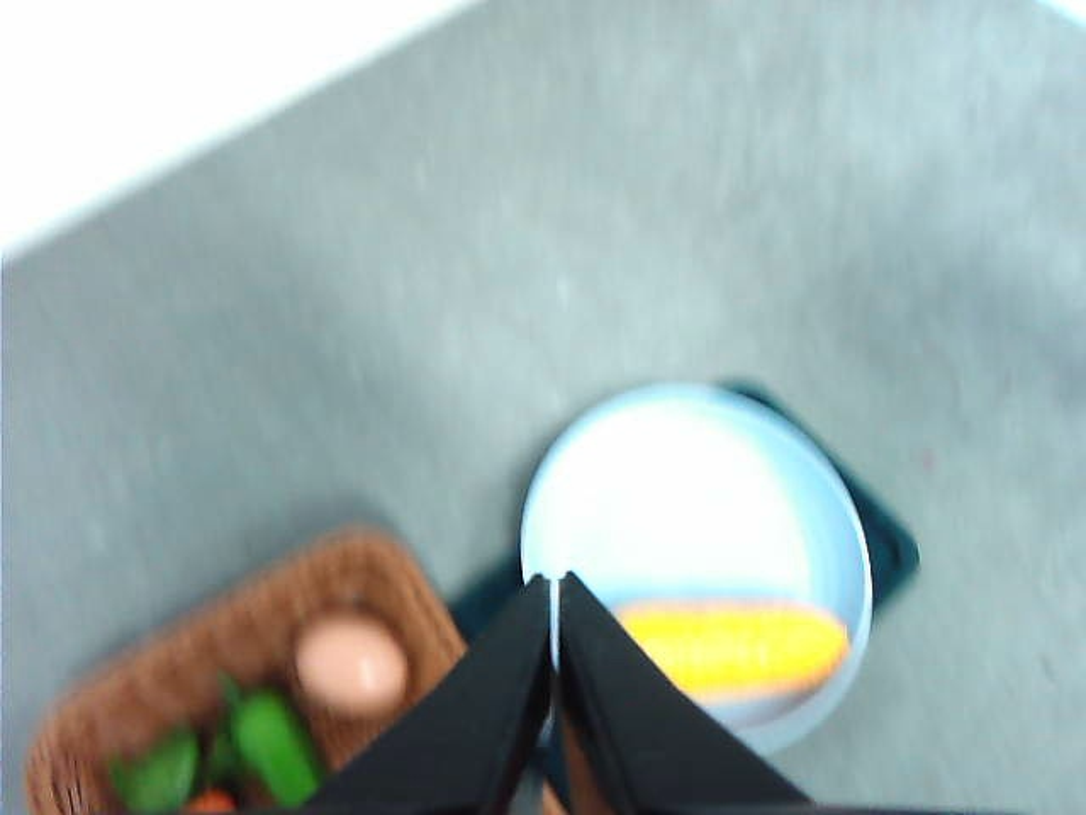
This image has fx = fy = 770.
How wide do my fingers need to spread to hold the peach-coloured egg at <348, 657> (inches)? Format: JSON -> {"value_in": 2.2}
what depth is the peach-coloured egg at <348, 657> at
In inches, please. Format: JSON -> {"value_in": 15.5}
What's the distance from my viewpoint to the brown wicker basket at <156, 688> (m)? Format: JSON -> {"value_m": 0.389}
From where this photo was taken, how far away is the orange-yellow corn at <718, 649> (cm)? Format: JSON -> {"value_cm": 41.8}
